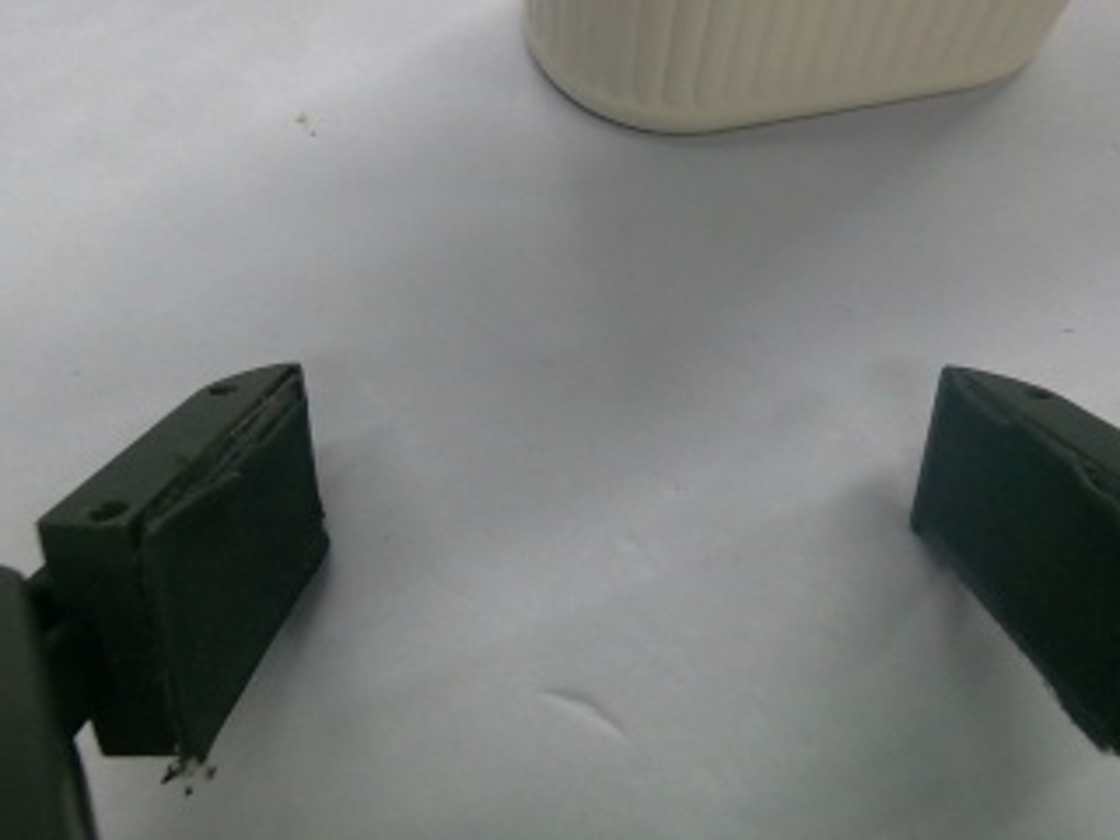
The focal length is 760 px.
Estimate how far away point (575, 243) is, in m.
0.121
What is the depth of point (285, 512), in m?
0.084
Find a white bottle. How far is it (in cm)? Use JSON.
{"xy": [680, 64], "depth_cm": 11.6}
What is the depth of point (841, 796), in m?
0.090
